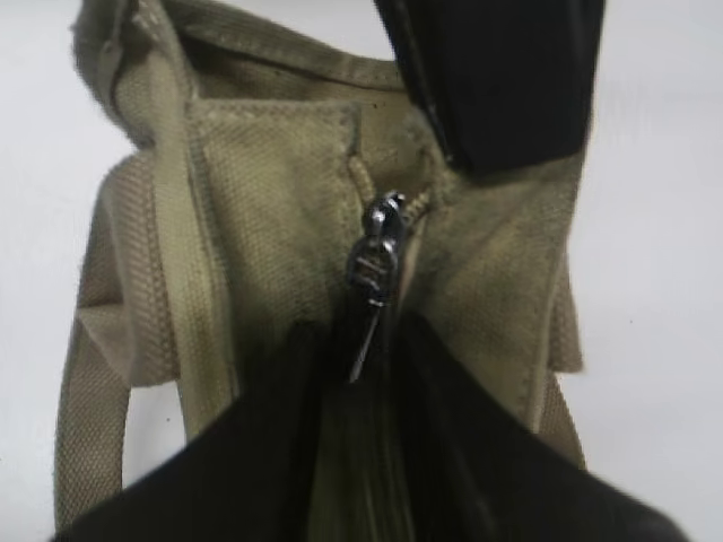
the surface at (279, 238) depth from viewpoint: 12 cm
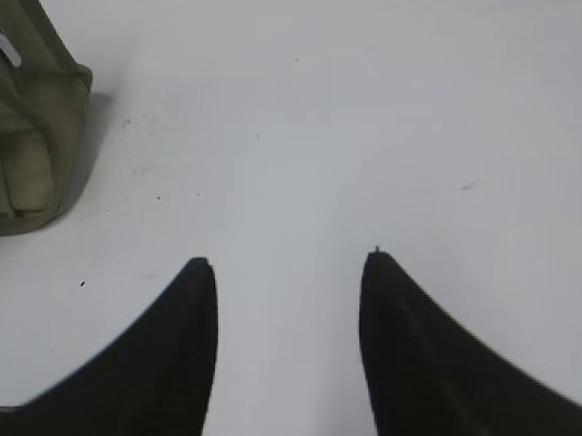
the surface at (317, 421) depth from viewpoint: 31 cm
